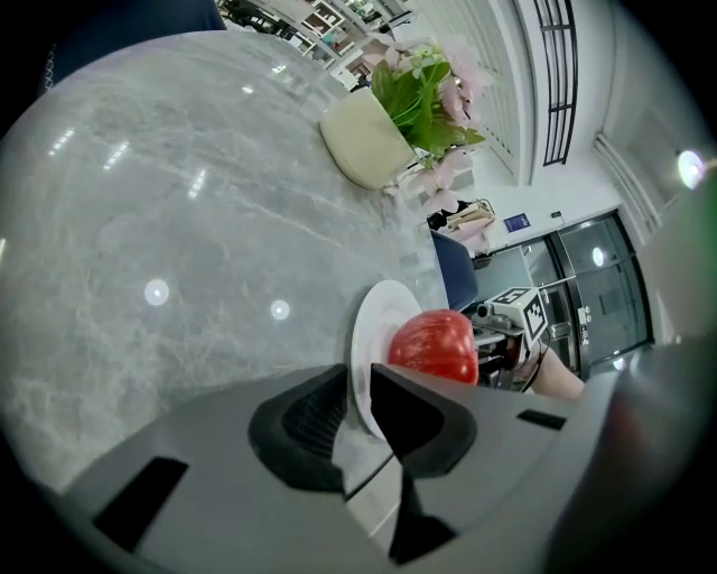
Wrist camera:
* **point (214, 302) range from camera:** 66mm
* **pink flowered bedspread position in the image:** no pink flowered bedspread visible
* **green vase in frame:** no
